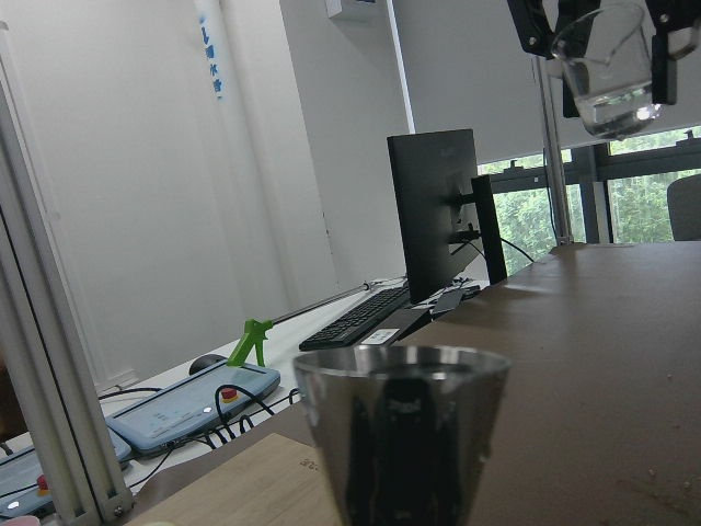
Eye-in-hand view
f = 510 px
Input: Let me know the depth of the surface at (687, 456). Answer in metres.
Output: 0.4
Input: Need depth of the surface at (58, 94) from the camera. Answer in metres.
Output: 2.2
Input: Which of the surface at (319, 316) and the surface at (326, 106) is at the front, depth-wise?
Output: surface at (319, 316)
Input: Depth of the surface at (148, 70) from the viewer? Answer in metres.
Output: 2.5
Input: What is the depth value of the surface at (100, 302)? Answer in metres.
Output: 2.3
